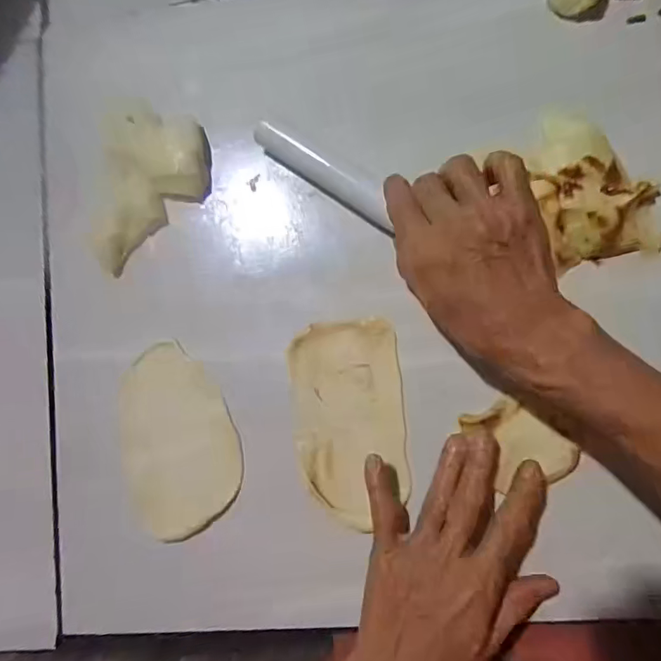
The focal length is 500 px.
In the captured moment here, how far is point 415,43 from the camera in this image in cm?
46.8

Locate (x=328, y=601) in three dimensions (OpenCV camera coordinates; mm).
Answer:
(-1, 234, 429)

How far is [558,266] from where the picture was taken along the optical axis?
1.147 ft

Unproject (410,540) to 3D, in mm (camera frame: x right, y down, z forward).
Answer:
(51, 135, 317)

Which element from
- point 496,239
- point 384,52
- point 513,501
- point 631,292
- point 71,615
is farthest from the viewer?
point 384,52

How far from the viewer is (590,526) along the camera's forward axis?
1.139 ft

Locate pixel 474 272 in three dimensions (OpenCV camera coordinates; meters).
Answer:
(0.082, -0.033, 0.283)

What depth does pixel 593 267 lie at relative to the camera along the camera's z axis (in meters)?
0.351

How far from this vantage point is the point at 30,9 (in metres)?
0.431

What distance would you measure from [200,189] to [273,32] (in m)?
0.185

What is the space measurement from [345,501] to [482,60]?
15.98 inches

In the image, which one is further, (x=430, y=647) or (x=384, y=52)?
(x=384, y=52)

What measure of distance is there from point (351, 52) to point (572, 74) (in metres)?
0.200

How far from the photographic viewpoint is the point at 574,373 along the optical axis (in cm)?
26.6

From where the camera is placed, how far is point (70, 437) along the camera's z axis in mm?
394

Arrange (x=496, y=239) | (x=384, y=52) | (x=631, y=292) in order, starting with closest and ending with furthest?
(x=496, y=239) < (x=631, y=292) < (x=384, y=52)

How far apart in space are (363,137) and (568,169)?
23.0cm

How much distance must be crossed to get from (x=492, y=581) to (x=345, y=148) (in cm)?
40.7

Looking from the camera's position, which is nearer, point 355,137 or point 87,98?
point 87,98

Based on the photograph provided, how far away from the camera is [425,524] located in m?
0.320

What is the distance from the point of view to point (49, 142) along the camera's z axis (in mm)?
417

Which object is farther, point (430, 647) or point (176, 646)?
point (176, 646)

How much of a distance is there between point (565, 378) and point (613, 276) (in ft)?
0.409
